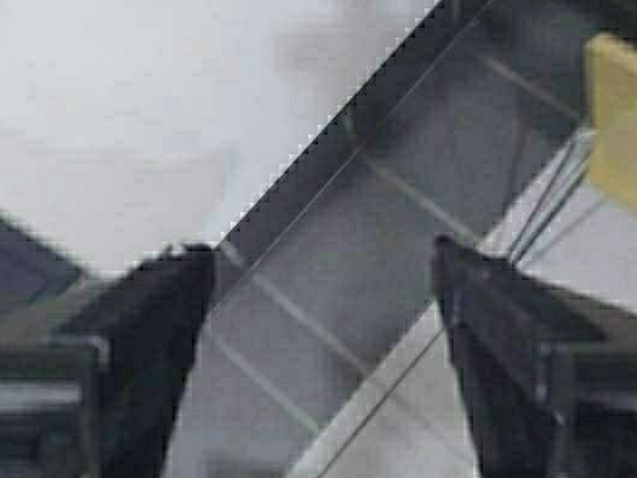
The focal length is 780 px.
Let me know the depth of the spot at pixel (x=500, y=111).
Around 1293 millimeters.
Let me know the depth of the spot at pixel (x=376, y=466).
Around 1169 millimeters.
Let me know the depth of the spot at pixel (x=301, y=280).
Around 1259 millimeters.
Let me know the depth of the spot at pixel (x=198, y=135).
Around 883 millimeters.
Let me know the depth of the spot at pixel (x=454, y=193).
Around 1264 millimeters.
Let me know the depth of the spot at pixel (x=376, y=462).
Around 1170 millimeters.
